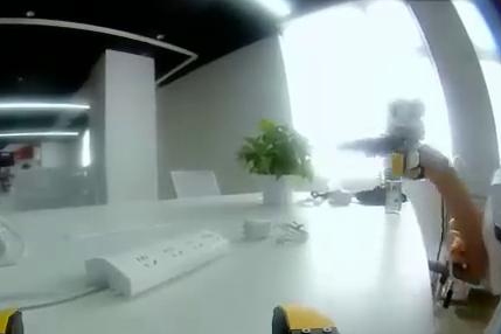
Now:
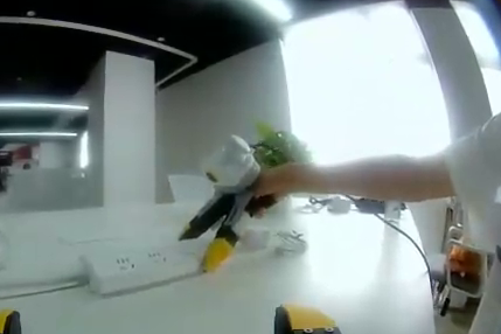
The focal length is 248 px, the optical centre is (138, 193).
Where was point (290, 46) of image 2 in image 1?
[288, 41]
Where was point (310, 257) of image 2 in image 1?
[311, 247]
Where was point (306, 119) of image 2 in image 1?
[307, 114]
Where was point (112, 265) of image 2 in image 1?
[119, 258]
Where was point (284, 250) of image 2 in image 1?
[285, 240]
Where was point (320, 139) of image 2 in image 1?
[321, 133]
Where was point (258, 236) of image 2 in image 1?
[260, 227]
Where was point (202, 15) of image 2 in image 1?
[201, 12]
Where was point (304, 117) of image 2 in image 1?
[304, 112]
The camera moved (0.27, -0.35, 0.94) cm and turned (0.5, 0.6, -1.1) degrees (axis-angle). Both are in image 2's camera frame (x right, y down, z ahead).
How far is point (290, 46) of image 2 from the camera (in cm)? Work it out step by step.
Same point in image 1: (288, 41)
Lens distortion: too large to triangulate
Depth ≈ 155.3 cm
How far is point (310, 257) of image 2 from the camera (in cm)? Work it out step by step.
Same point in image 1: (311, 247)
Lens distortion: too large to triangulate
Depth ≈ 31.1 cm
